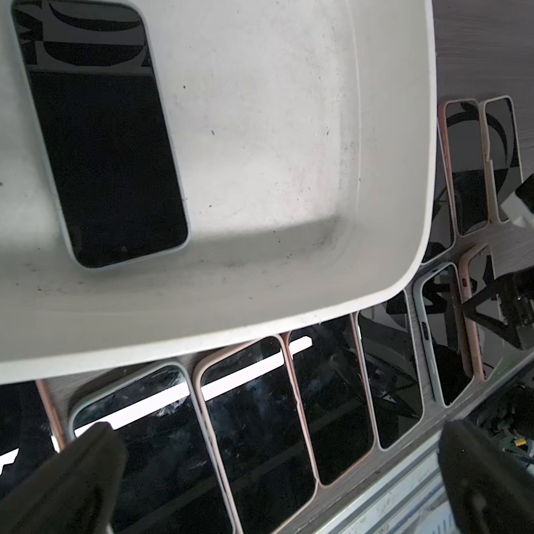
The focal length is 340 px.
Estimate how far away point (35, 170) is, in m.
0.196
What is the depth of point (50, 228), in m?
0.201
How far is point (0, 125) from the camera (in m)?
0.187
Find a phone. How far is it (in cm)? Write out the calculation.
Location: (86, 50)
Edge pixels: (42, 136), (162, 107)
Span in pixels = √((162 - 42)² + (136 - 107)²) = 123 px
Real span ≈ 7.2 cm
Distance from the camera = focal length × real span / span in pixels = 340 × 7.2 / 123 = 19.9 cm
